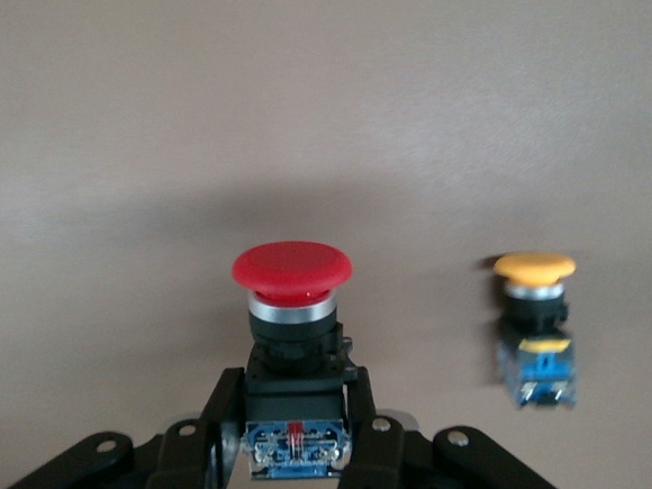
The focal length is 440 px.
Judging sizes from this photo as if everything were the same distance away, would you overestimate or underestimate the size of the red button @ [291, 274] relative to the yellow-capped button @ [534, 270]?
=> Overestimate
If I nudge the red button @ [291, 274] closer to the yellow-capped button @ [534, 270], which way does it travel in the photo, right or left?
=> Right
Suppose the yellow-capped button @ [534, 270] and the red button @ [291, 274] were shifted, keeping their distances from the camera, so it looked straight through both. Which would be at the back, the red button @ [291, 274] or the yellow-capped button @ [534, 270]?
=> The yellow-capped button
Between saying the yellow-capped button @ [534, 270] is on the photo's right and saying it is on the photo's left, which is the mistake, the second or the first?
=> The second
